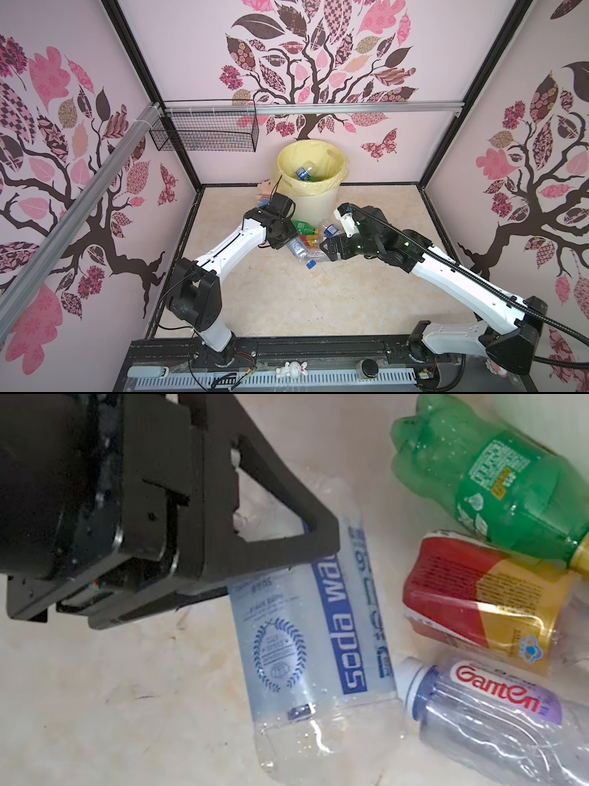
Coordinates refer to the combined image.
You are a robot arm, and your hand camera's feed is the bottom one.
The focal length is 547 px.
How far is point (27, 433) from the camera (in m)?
0.155
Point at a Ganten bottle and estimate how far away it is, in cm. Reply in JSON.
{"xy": [570, 754], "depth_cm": 27.3}
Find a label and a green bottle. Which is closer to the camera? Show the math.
Label: pixel (342, 618), depth ≈ 22.7 cm
Green bottle: pixel (504, 485), depth ≈ 31.6 cm
Compare the depths: 22.7 < 31.6
Answer: label
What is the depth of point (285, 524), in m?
0.222
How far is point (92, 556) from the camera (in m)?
0.156
